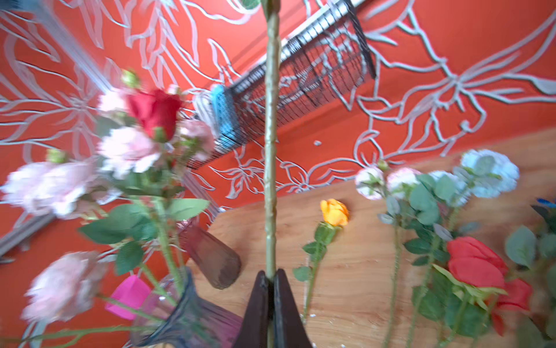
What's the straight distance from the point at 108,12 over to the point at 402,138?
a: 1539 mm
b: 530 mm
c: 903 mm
c: 903 mm
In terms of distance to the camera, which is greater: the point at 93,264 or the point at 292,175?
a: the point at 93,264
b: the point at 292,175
b: the point at 292,175
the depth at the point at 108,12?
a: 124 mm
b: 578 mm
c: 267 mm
b: 578 mm
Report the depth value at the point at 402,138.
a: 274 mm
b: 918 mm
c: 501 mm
c: 501 mm
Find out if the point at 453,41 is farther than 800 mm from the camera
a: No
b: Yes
a: No
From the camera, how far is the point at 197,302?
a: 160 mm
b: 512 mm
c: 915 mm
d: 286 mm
d: 286 mm
